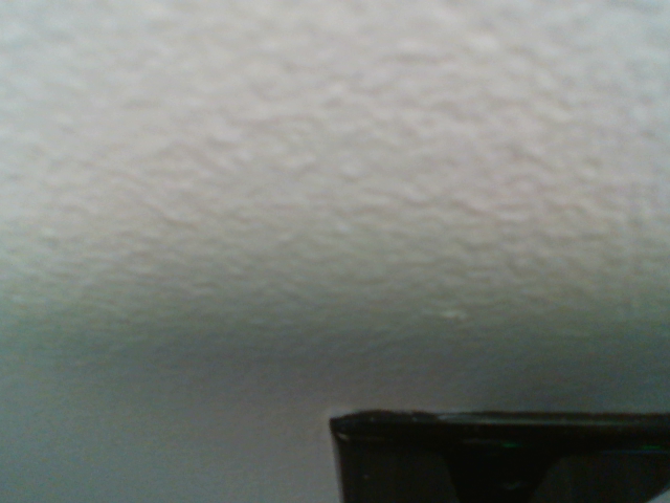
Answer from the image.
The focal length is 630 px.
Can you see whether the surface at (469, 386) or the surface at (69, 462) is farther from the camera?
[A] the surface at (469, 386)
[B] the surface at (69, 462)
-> [B] the surface at (69, 462)
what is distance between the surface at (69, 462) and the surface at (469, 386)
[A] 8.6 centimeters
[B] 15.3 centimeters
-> [A] 8.6 centimeters
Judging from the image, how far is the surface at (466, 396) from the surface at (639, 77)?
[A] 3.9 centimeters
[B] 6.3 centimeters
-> [B] 6.3 centimeters
